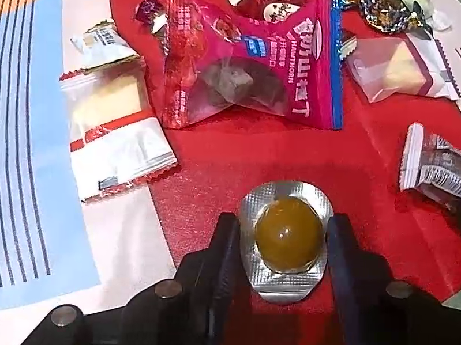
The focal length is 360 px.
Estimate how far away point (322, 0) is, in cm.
14.1
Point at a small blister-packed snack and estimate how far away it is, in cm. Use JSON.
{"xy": [442, 173], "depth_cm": 12.9}
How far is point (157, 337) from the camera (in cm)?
6.2
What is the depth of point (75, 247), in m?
0.117
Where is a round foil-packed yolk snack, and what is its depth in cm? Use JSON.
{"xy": [288, 230], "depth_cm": 11.6}
